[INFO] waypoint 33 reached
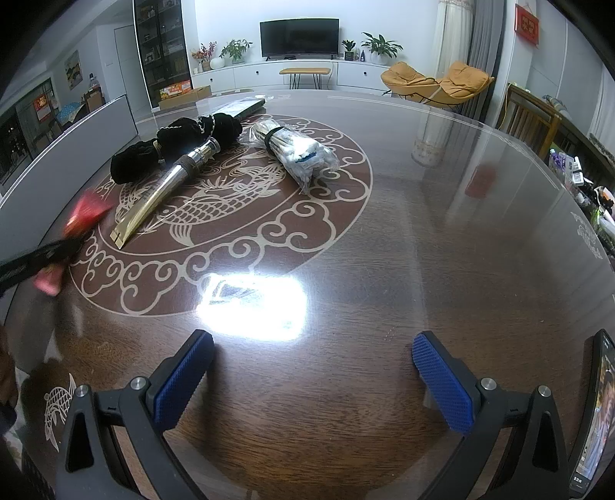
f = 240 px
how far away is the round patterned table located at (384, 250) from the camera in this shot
14.1 centimeters

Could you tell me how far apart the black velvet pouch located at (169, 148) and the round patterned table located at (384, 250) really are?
21.4 centimeters

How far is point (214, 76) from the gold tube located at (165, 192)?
289.9 centimeters

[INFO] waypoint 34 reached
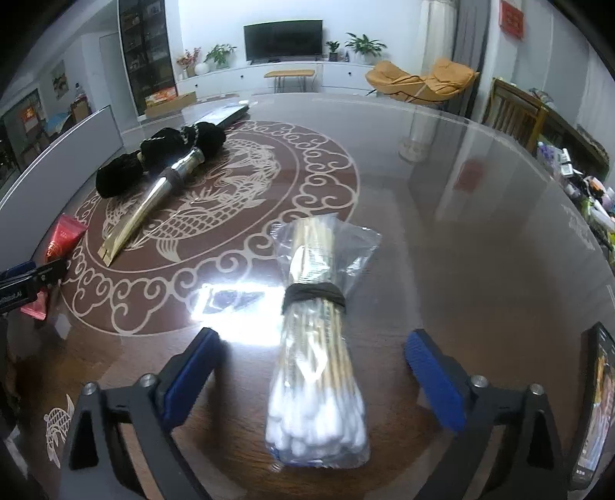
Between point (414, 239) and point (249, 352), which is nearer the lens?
point (249, 352)

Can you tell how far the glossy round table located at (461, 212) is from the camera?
17.1 centimeters

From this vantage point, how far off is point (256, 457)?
7.6 centimeters

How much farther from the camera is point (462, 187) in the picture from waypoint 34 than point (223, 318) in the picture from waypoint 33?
7.9 centimeters

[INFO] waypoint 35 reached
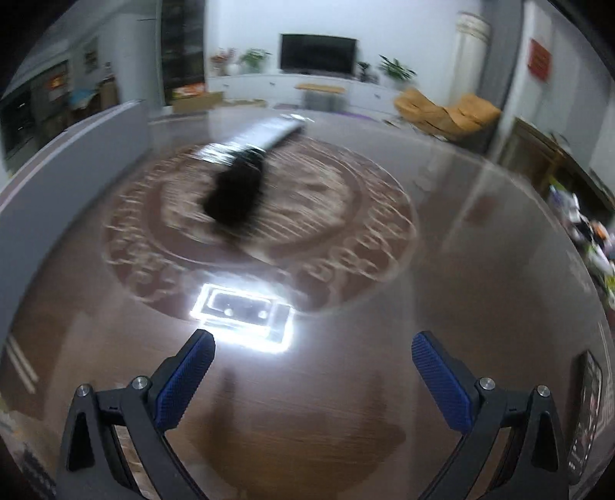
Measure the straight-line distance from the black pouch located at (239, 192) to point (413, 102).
205.0 centimeters

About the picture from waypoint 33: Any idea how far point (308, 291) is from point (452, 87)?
196.7 centimeters

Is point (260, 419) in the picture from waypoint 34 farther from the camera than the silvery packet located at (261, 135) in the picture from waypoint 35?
no

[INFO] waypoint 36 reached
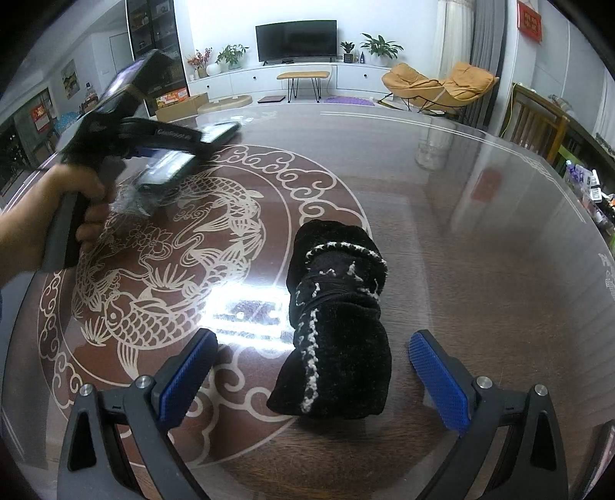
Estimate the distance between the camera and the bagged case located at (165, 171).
18.6 centimeters

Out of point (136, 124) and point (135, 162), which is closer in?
point (136, 124)

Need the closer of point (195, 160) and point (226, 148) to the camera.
point (195, 160)

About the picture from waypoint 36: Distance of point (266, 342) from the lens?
11.5 centimeters

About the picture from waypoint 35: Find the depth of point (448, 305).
15.9 centimeters

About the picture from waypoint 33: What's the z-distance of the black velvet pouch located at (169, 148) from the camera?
18.0 centimeters

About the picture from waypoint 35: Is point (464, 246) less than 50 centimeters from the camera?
yes

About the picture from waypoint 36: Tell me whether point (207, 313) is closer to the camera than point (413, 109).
yes

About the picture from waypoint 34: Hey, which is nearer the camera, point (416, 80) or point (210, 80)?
point (416, 80)

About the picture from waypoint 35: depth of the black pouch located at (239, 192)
18.5 centimeters

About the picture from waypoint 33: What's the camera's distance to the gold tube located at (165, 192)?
17.2 centimeters

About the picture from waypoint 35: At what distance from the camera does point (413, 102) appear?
149.4 centimeters

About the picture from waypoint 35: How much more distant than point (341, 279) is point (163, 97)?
201.8 centimeters

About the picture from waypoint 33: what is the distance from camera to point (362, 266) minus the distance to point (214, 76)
-177.6 centimeters

